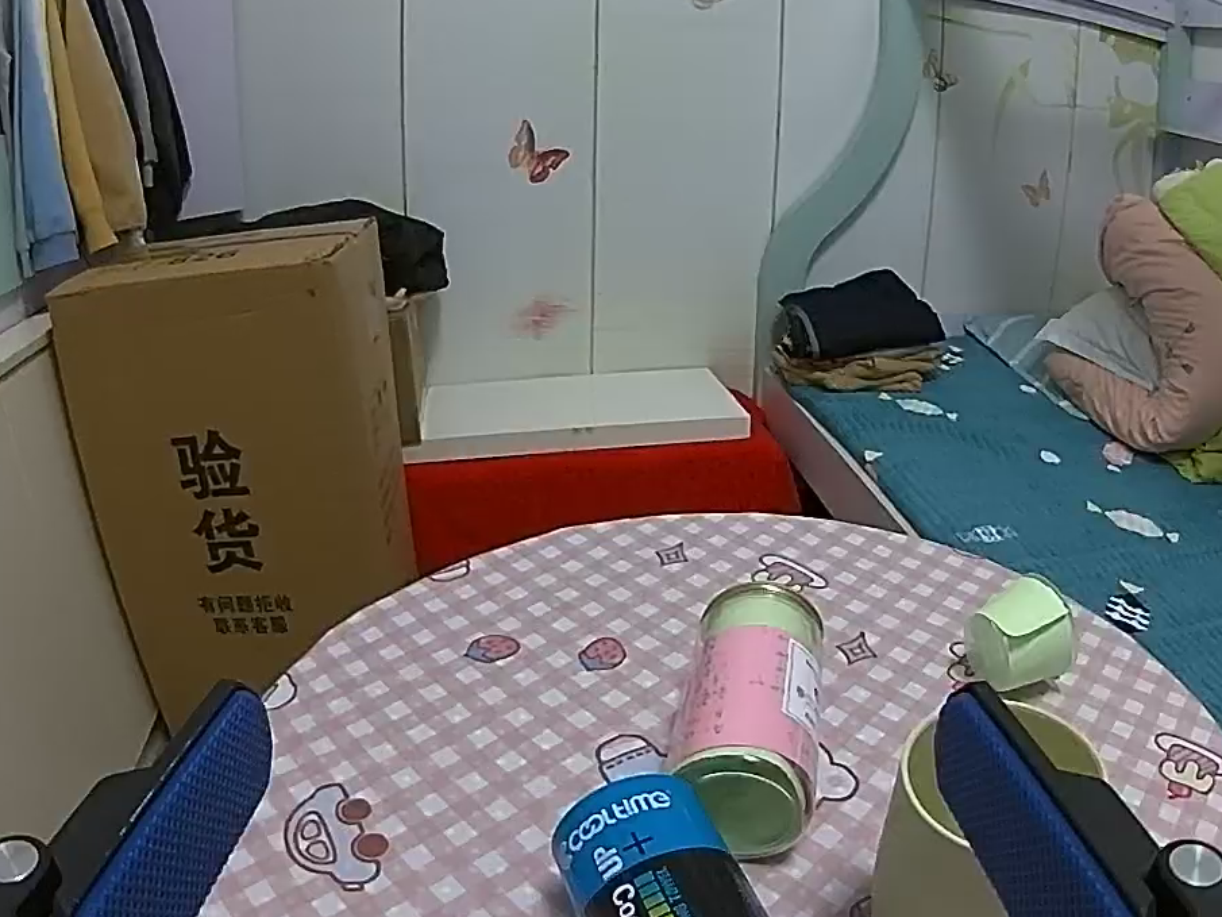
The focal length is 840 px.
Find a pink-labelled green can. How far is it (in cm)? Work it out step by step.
Location: (750, 715)
Edges: (675, 717), (817, 722)
Span in the image = √((817 − 675)² + (722 − 717)²) = 142 px
Physical span ≈ 6.4 cm
Distance = focal length × physical span / span in the image = 840 × 6.4 / 142 = 37.9 cm
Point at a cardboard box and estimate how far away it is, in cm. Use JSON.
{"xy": [226, 374], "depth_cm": 103.7}
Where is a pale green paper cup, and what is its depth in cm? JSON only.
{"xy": [1020, 636], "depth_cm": 41.1}
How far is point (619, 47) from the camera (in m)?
1.60
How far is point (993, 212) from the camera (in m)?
1.83
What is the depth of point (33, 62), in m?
0.94
